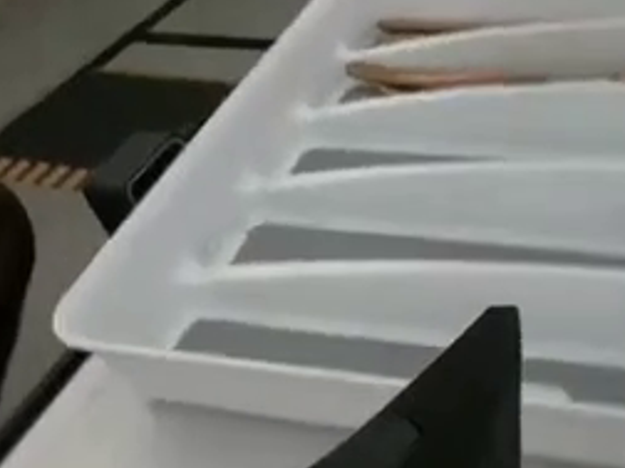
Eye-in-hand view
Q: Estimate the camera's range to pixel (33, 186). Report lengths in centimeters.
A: 212.7
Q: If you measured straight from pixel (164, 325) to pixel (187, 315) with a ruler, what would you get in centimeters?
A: 1.0
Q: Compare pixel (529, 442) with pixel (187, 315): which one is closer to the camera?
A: pixel (529, 442)
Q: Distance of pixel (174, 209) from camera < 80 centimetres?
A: yes
